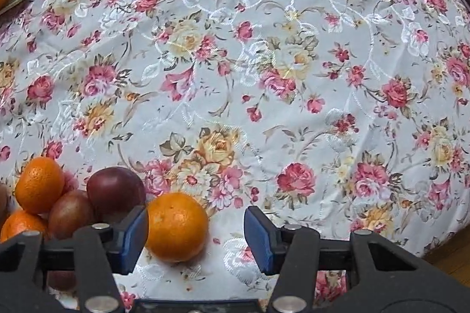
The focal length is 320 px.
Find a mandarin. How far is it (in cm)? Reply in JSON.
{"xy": [178, 221], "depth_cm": 17.3}
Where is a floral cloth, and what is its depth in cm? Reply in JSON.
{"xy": [240, 30], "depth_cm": 23.3}
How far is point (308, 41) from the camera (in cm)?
22.6
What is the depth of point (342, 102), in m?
0.21
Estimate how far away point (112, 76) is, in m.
0.23
